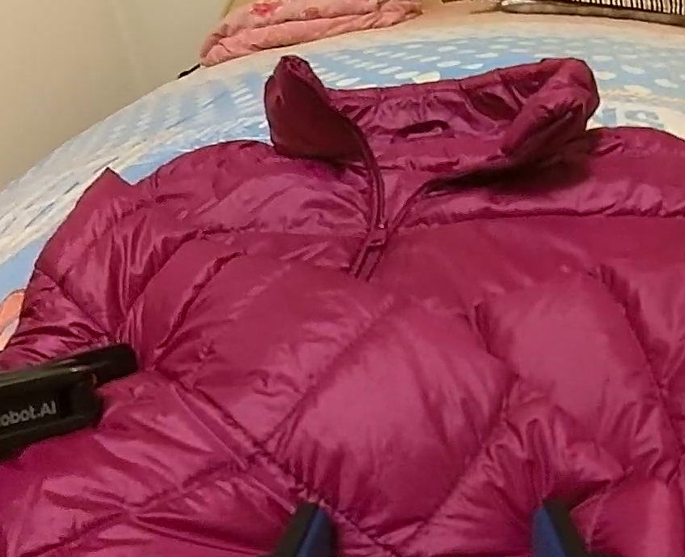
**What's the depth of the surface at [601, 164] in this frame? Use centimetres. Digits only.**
20.7

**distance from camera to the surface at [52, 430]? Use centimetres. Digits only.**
13.1

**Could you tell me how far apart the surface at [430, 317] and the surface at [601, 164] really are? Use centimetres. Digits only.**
13.6

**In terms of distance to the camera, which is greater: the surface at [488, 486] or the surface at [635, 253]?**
surface at [635, 253]

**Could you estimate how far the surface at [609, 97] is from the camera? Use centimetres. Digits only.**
38.5

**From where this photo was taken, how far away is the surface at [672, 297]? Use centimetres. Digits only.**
12.1

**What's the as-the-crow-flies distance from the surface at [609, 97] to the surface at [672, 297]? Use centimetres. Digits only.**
34.6

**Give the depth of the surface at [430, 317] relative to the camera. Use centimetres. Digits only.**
13.6

